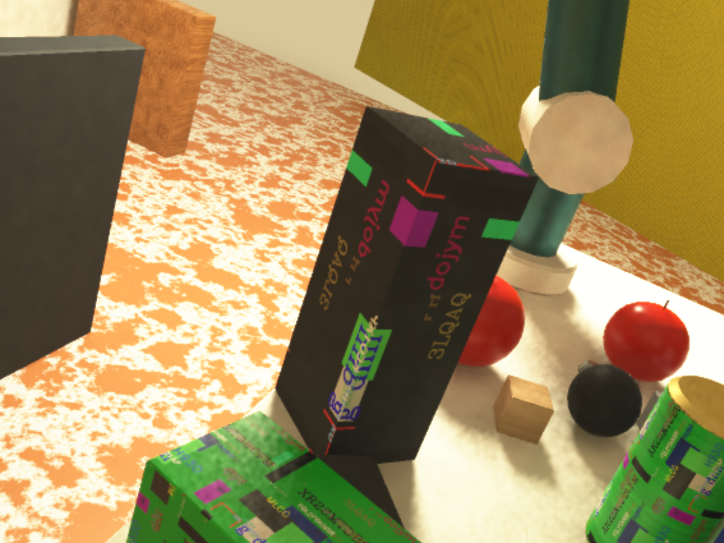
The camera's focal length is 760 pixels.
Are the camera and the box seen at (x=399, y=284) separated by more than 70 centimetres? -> no
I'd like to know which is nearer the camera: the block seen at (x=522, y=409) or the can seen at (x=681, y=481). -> the can
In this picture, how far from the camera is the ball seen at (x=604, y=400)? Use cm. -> 56.6 centimetres
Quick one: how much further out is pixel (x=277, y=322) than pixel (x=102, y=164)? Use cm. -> 55.8 centimetres
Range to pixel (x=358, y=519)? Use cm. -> 30.5 centimetres
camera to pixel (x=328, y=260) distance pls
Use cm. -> 46.4 centimetres
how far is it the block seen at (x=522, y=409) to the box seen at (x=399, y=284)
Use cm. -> 19.4 centimetres
